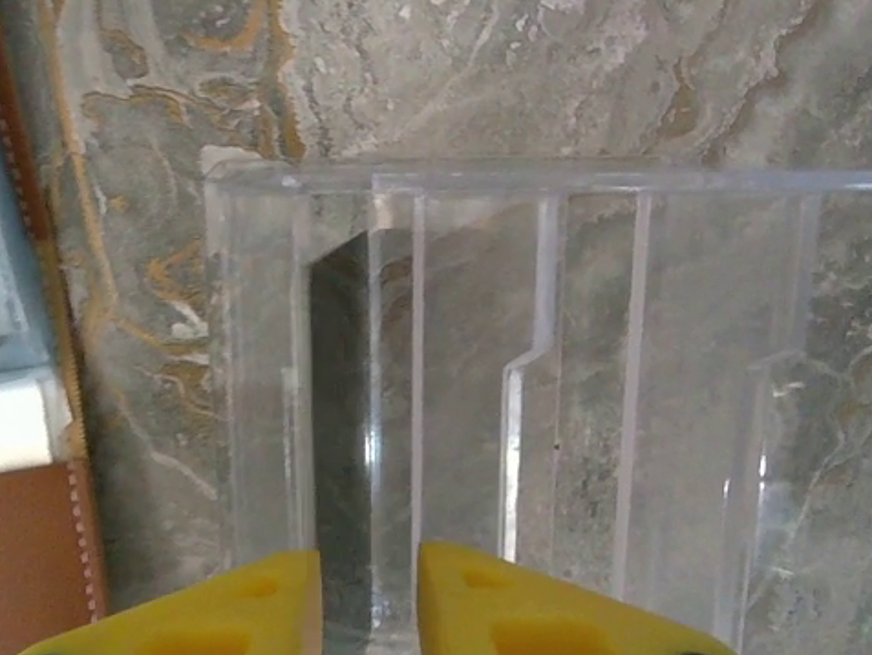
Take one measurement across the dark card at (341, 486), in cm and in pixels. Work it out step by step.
Actual span ≈ 1.2 cm
Opposite edges: (316, 486), (371, 486)
Apparent span = 371 - 316 = 55 px
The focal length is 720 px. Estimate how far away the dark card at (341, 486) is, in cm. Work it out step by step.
Distance = focal length · actual span / apparent span = 720 · 1.2 / 55 = 15.7 cm
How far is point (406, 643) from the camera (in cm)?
16.2
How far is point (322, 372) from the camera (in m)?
0.149
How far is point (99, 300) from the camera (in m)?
0.142
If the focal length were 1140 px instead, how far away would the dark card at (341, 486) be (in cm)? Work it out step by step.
Distance = focal length · actual span / apparent span = 1140 · 1.2 / 55 = 24.9 cm
